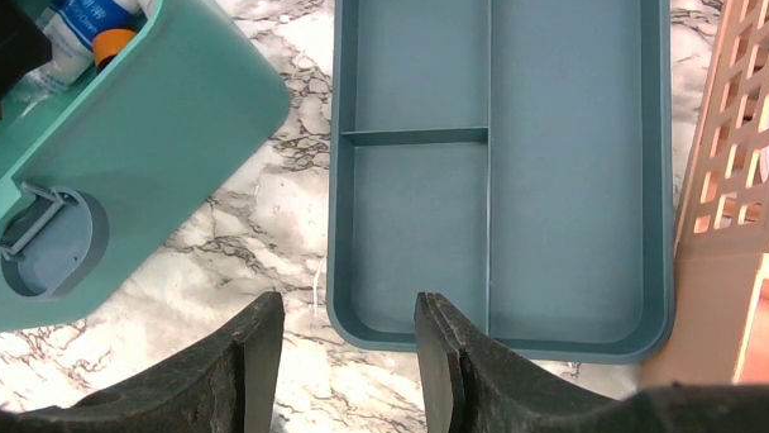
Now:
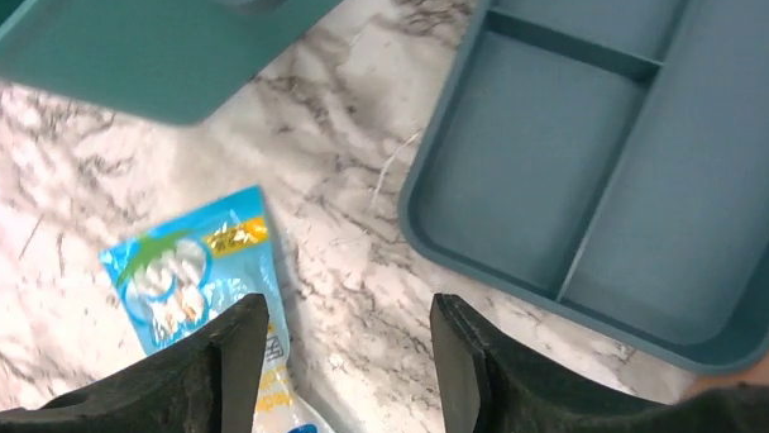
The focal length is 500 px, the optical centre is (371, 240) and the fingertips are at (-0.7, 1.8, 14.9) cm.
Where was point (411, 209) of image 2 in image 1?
[341, 309]
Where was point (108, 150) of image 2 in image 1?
[89, 350]
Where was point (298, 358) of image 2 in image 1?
out of view
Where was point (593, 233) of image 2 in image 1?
[492, 275]
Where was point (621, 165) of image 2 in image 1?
[486, 214]
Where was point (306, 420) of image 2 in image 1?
out of view
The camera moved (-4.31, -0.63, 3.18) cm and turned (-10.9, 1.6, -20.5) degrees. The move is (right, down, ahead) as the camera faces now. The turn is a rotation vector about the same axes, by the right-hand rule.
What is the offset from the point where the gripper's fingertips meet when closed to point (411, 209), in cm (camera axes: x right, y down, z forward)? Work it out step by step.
Same point in image 1: (341, 309)
Lens distortion: small
Corrected for the turn = (341, 309) rotated by (10.9, -1.6, 20.5) degrees = (322, 198)
Shift in x = 322 − 411 = -89 px
Pixels from centre = 322 − 371 = -49 px
Depth = (focal length × move right − pixels from centre × move ahead) ÷ shift = (500 × (-4.31) − (-49) × 3.18) ÷ (-89) = (-2155 − (-155.82)) ÷ (-89) = -1999.18 ÷ (-89) = 22.5 cm
Right of the camera = (x − centre x) × depth ÷ focal length = (411 − 371) × 22.5 ÷ 500 = 1.8 cm
Down from the camera = (y − centre y) × depth ÷ focal length = (209 − 240) × 22.5 ÷ 500 = -1.4 cm
From the fingertips = (right, down, depth) − fingertips = (1.8, -1.4, 22.5) − (-0.7, 1.8, 14.9) = (2.5, -3.2, 7.6) cm
Between the fingers? no
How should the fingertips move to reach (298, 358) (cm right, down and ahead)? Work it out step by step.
Same point in image 1: out of view, so can't triangulate
Depth by eye ≈ 25.9 cm
Right of the camera = (x − centre x) × depth ÷ focal length = (298 − 371) × 25.9 ÷ 500 = -3.8 cm
Down from the camera = (y − centre y) × depth ÷ focal length = (358 − 240) × 25.9 ÷ 500 = 6.1 cm
From the fingertips = (right, down, depth) − fingertips = (-3.8, 6.1, 25.9) − (-0.7, 1.8, 14.9) = (-3.1, 4.3, 11.0) cm
Between the fingers? no
